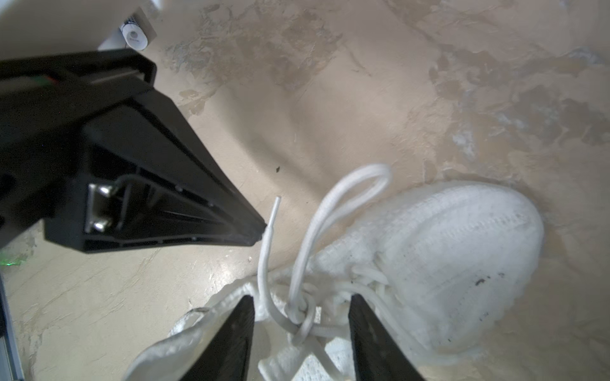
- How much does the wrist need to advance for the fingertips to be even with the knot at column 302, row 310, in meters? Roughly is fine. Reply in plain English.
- Along the gripper's pointing direction, the knot at column 302, row 310 lies ahead of the fingertips by 0.01m.
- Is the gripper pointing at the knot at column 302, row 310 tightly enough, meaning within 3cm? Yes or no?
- Yes
